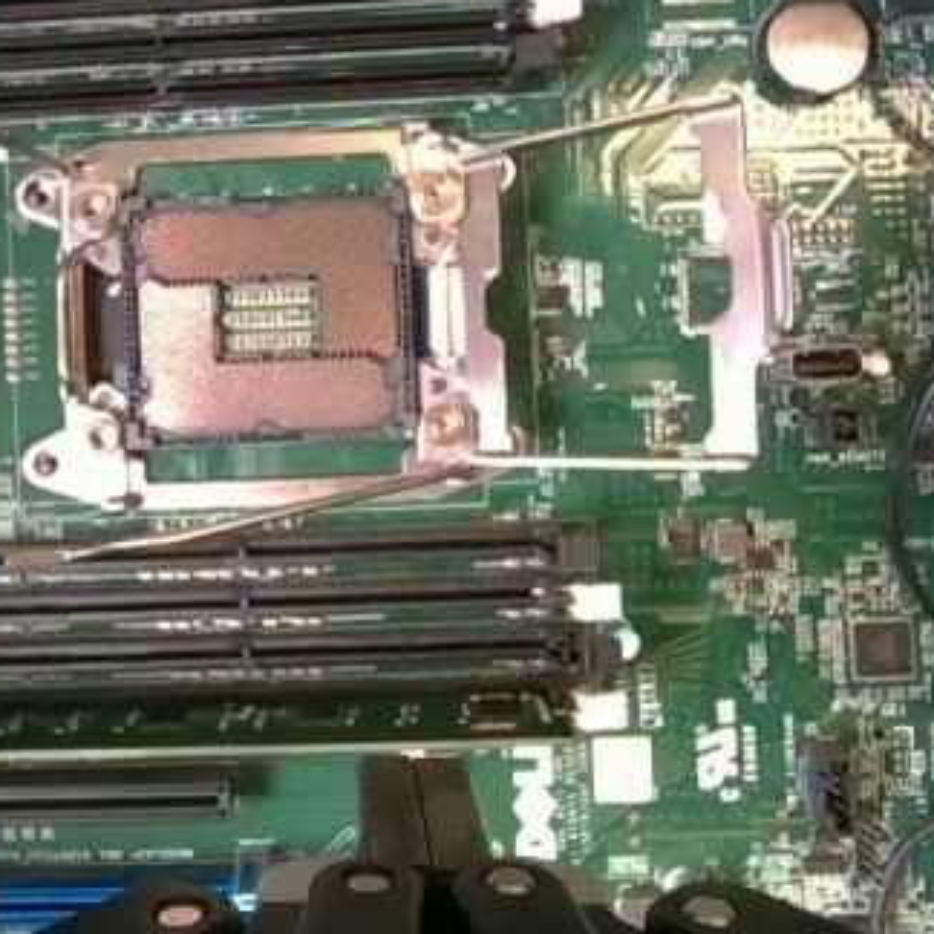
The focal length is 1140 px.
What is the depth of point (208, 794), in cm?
22.6
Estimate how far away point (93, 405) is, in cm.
23.3
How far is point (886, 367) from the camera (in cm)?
21.7
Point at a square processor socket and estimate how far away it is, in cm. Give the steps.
Location: (269, 327)
Opposite edges: (128, 322), (411, 312)
Size in the image = sqrt((411 - 128)**2 + (322 - 312)**2) = 283 px
Physical size ~ 5.8 cm
Depth = focal length * physical size / size in the image = 1140 * 5.8 / 283 = 23.4 cm
